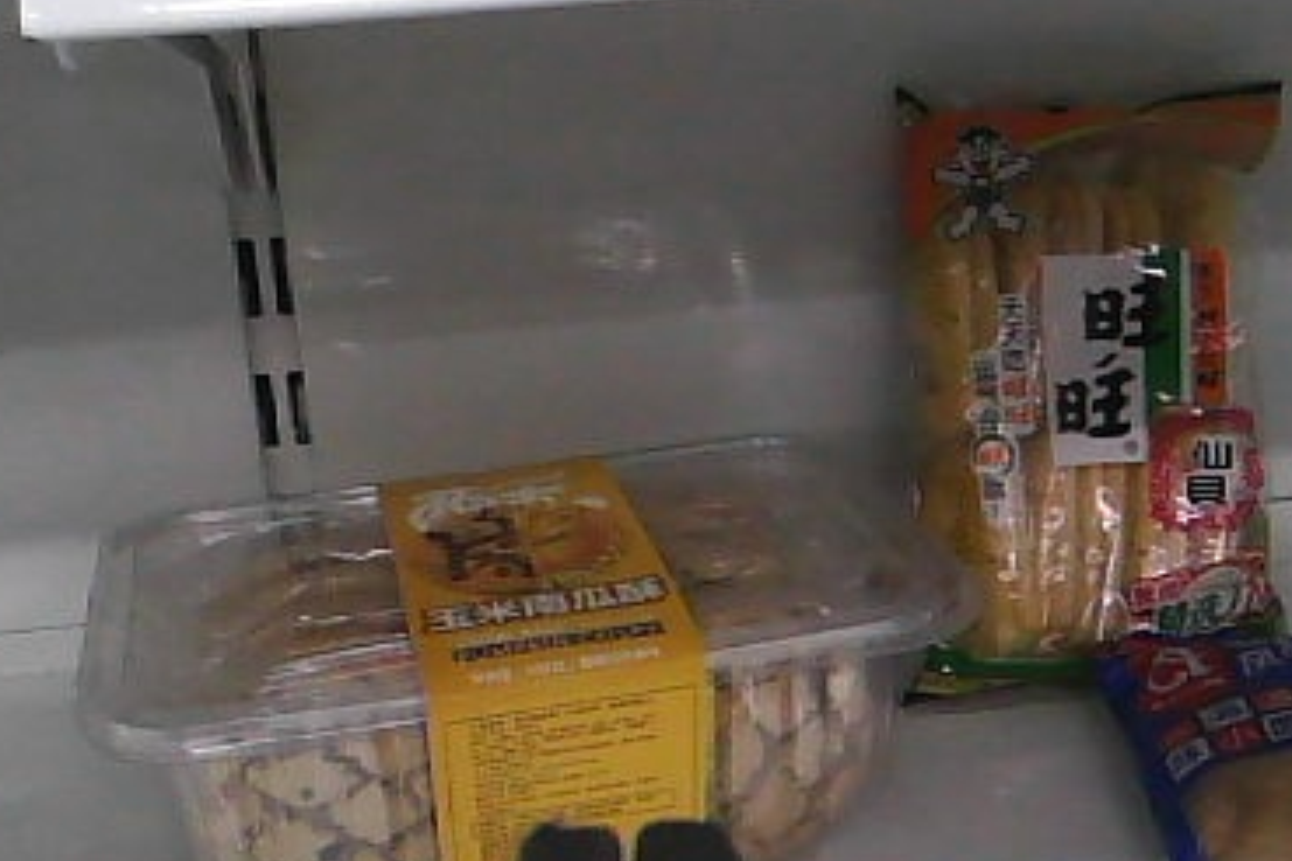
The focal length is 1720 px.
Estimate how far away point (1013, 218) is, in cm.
57.6
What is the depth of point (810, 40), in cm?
59.5
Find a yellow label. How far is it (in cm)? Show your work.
Pixel: (561, 652)
Edges: (429, 711), (706, 668)
Apparent size = sqrt((706 - 429)^2 + (711 - 668)^2) = 280 px
Real size: about 7.1 cm
Distance = focal length * real size / apparent size = 1720 * 7.1 / 280 = 43.6 cm
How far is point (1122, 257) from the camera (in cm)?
57.5
